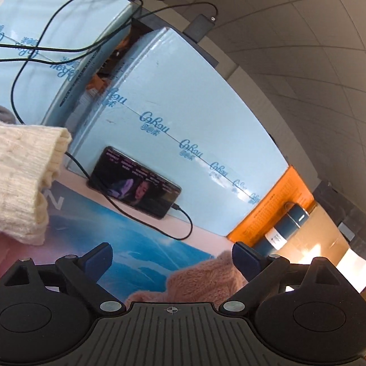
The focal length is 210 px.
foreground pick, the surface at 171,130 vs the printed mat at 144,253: printed mat at 144,253
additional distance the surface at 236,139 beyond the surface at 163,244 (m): 0.08
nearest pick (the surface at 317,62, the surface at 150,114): surface at 150,114
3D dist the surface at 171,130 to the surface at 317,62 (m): 2.67
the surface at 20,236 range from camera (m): 0.12
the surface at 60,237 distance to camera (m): 0.19
